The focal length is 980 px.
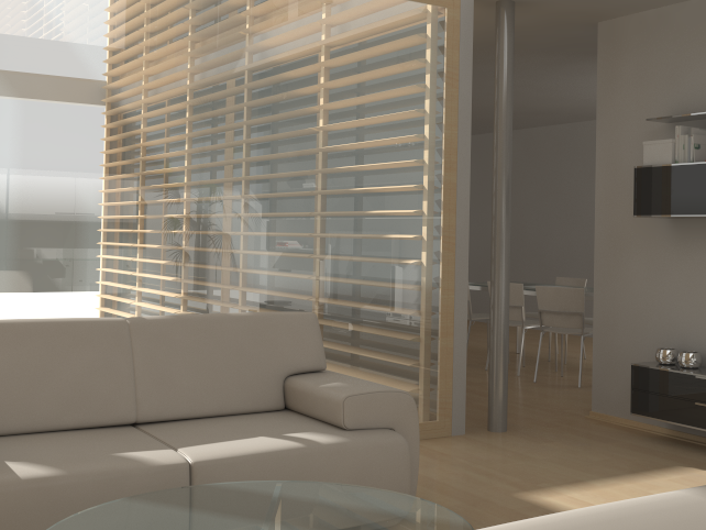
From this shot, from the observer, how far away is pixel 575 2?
5975 mm

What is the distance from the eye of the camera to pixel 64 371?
12.9 ft

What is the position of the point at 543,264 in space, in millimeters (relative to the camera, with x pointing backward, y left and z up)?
(-12715, -2512, 4)

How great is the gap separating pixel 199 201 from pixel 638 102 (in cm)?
294

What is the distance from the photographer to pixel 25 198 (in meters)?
4.69

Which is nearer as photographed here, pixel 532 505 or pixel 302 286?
pixel 532 505

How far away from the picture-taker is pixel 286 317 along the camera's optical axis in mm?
4484

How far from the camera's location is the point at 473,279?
14.1 meters

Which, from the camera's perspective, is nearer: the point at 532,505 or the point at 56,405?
the point at 56,405

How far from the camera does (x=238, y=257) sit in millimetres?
5223

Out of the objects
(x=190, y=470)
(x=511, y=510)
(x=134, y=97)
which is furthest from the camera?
(x=134, y=97)

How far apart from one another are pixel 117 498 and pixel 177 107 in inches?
90.9

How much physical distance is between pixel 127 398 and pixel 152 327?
320 millimetres

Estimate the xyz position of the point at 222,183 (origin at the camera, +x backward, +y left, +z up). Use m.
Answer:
(-5.16, 0.68, 0.43)

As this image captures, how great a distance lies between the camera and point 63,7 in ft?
15.5

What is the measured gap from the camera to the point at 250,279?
5261mm

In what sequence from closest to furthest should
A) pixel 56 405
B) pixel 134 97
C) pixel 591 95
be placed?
pixel 56 405, pixel 134 97, pixel 591 95

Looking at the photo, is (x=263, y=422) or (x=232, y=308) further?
(x=232, y=308)

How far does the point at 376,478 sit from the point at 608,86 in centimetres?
366

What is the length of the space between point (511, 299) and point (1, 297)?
497 cm

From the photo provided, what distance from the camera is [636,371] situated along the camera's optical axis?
5.82 m

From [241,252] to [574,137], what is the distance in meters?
7.90

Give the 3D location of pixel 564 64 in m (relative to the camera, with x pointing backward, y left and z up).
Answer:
(-8.12, -1.80, 1.71)
